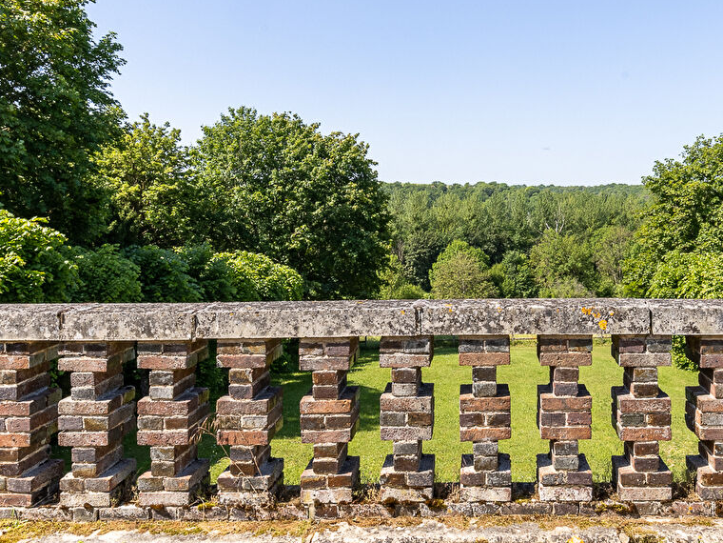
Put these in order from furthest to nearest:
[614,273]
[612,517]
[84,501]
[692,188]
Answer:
[614,273], [692,188], [84,501], [612,517]

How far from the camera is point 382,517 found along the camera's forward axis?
2776mm

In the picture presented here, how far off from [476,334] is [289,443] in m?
8.86

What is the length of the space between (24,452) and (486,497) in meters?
2.01

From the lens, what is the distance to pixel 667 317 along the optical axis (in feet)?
7.96

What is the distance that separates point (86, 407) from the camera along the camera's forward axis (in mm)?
3021

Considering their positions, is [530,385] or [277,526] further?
[530,385]

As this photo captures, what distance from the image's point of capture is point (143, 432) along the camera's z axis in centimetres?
291

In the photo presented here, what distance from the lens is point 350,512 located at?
2.82m

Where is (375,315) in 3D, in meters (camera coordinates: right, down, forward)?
(0.09, 0.18, 2.70)

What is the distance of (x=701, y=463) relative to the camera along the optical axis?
262 cm

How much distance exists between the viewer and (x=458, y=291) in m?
47.4

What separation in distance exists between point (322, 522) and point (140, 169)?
25697mm

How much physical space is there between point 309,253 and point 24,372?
25.7 m

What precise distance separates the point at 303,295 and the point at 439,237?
4515 centimetres

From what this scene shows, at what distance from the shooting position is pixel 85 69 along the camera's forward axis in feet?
61.3

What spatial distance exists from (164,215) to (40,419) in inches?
909

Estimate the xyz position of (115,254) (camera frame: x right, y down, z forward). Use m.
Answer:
(-5.24, -0.51, 15.18)

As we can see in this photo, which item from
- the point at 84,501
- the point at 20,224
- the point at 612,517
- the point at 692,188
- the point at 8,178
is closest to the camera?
the point at 612,517

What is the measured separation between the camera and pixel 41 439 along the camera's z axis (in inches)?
125

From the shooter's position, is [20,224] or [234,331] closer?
[234,331]

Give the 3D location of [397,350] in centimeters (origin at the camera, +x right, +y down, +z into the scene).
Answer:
(19, 32, 269)

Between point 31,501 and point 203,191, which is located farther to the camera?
point 203,191
